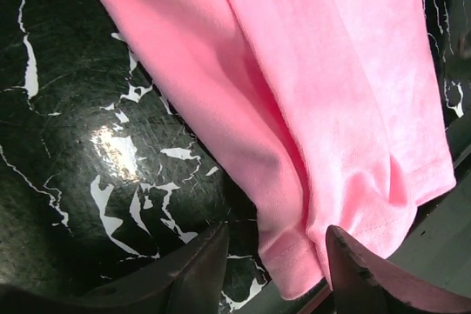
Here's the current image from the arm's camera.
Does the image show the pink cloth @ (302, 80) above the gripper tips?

yes

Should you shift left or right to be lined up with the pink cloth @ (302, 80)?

right

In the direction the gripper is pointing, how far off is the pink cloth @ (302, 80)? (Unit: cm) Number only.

3.8

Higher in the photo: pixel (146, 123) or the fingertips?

pixel (146, 123)

